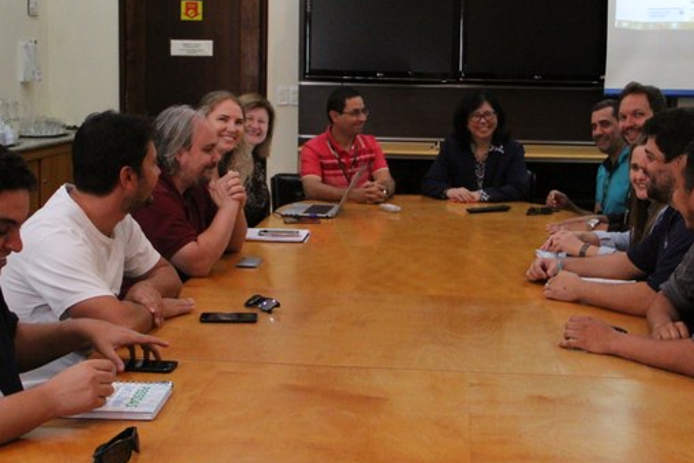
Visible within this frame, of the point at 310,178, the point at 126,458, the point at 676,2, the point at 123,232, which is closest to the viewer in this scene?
the point at 126,458

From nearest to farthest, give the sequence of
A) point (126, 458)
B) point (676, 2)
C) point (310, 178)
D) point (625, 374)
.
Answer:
point (126, 458) < point (625, 374) < point (310, 178) < point (676, 2)

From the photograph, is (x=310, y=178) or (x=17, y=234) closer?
(x=17, y=234)

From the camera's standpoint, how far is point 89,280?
2.20 metres

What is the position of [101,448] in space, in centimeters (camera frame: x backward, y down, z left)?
(-150, 34, 38)

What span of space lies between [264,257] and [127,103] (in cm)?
376

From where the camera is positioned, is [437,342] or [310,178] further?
[310,178]

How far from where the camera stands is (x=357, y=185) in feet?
15.9

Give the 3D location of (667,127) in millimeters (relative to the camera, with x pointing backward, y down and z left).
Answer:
(-2697, -297, -917)

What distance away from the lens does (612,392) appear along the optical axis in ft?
6.25

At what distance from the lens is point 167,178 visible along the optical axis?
3.09 meters

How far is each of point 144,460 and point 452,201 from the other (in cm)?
357

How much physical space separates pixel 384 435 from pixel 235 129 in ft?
7.59

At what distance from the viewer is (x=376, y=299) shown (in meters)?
2.67

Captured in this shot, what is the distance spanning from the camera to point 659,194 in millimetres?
2774

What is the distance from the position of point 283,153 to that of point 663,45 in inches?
103

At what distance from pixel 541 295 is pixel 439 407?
104 cm

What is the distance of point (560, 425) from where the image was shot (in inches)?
67.6

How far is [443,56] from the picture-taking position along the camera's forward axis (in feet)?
20.2

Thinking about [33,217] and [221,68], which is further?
[221,68]

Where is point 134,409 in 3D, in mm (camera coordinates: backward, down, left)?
(-1704, 313, 374)

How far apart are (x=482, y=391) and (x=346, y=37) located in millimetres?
4580

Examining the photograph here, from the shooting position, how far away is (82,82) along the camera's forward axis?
6.65 meters
